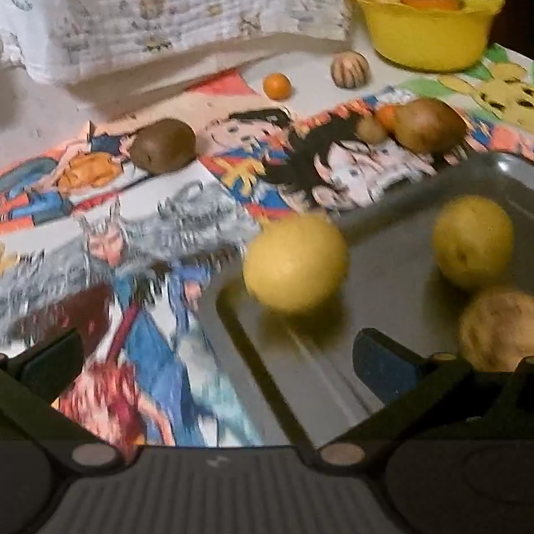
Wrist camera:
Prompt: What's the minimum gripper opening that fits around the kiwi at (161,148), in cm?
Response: approx. 6.4cm

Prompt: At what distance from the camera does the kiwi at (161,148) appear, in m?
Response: approx. 0.376m

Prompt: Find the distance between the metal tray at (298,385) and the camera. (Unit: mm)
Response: approx. 210mm

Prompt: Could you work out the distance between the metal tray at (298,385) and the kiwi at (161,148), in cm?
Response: approx. 24.5cm

